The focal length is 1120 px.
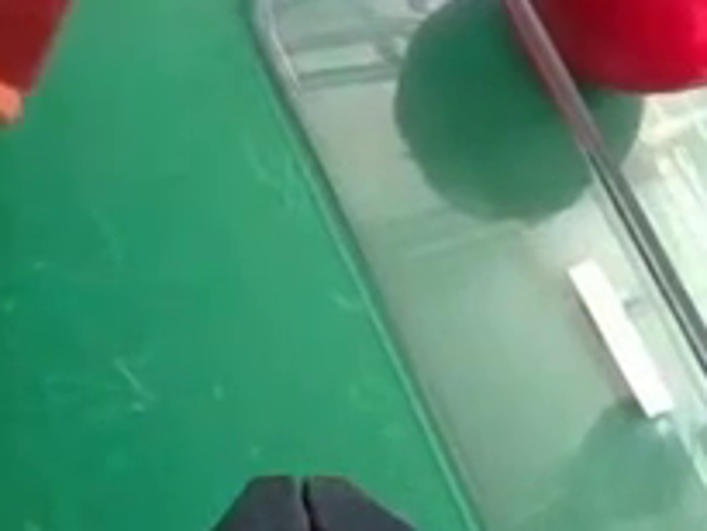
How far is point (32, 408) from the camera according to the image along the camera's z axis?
204mm

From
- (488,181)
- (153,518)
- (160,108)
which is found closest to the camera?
(153,518)

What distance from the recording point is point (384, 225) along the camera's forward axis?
0.843 ft

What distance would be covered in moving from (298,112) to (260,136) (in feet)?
0.04

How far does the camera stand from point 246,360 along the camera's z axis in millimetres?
228

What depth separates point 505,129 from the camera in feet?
0.94

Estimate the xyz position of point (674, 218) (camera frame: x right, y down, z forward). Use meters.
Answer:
(0.079, -0.011, 0.295)

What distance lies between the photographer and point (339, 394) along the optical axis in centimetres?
23.4

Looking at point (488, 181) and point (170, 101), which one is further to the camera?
point (488, 181)

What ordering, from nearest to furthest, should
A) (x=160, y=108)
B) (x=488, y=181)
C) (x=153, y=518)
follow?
(x=153, y=518) < (x=160, y=108) < (x=488, y=181)

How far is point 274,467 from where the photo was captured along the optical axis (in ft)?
0.72

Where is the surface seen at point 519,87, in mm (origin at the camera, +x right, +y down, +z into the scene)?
(40, -44, 293)

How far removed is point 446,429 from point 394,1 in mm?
112

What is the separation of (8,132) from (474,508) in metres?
0.12

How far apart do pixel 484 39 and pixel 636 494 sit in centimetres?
11.9

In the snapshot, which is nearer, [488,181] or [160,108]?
[160,108]

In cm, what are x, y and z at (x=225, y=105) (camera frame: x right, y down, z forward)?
(-2.9, -3.6, 25.4)

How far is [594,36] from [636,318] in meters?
0.07

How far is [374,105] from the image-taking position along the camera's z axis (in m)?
0.27

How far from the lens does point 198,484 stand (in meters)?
0.21

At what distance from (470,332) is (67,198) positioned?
93mm

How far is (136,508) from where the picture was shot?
205 millimetres
